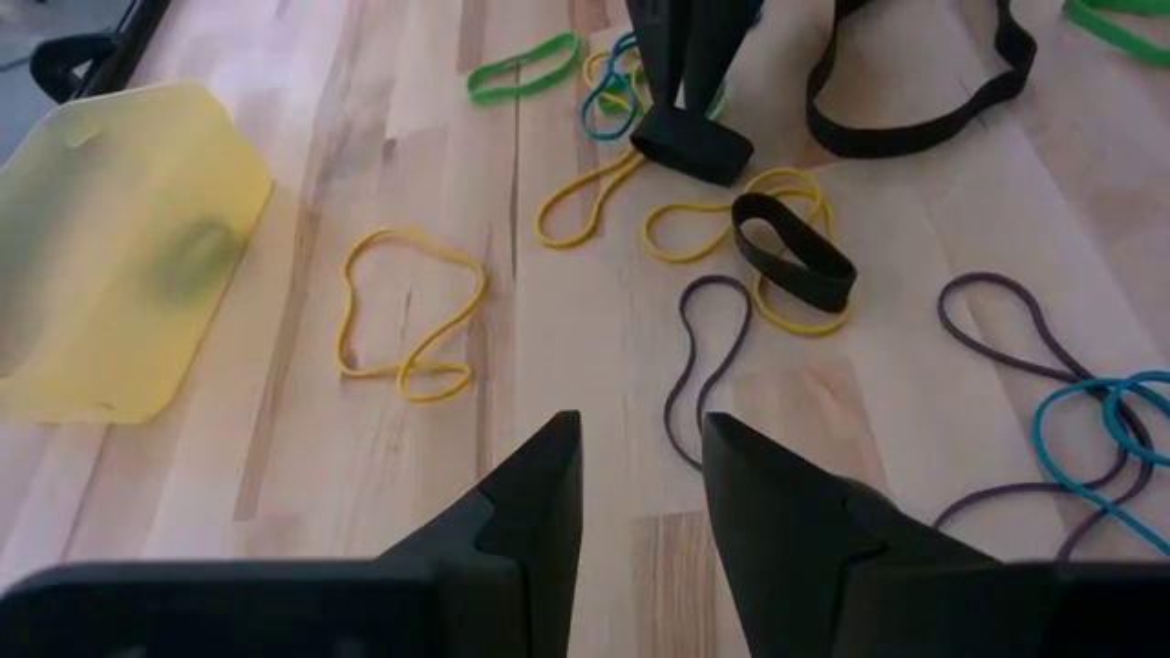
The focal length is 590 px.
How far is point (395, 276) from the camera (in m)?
0.298
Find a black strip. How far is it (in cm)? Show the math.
Pixel: (818, 282)
Edge pixels: (770, 278), (810, 229)
Span in pixels = sqrt((810 - 770)**2 + (278 - 229)**2) = 63 px
Actual span ~ 2.5 cm
Distance = focal length * actual span / span in pixels = 590 * 2.5 / 63 = 23.4 cm
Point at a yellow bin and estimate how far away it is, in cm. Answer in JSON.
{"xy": [123, 302], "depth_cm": 27.5}
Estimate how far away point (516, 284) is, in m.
0.273
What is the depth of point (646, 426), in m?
0.223
